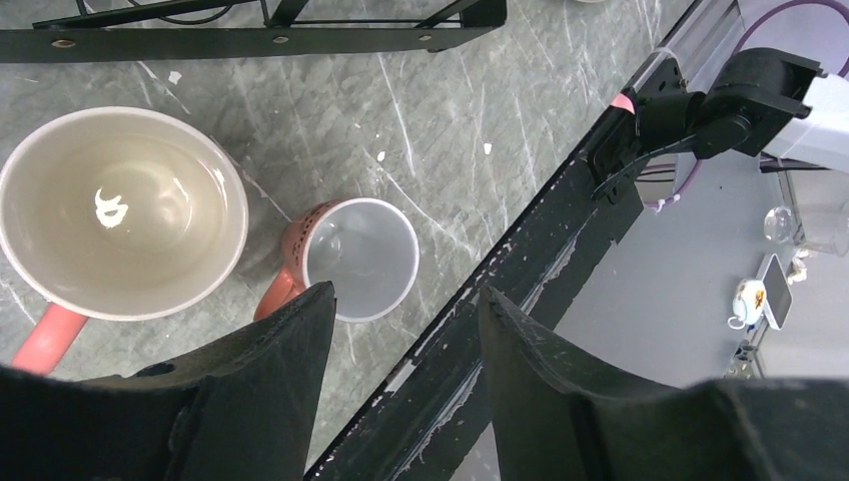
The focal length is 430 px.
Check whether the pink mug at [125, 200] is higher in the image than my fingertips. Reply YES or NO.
YES
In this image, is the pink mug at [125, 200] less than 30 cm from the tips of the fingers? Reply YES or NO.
YES
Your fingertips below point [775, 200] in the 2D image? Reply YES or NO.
YES
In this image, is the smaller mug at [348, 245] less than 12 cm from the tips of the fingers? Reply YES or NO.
NO
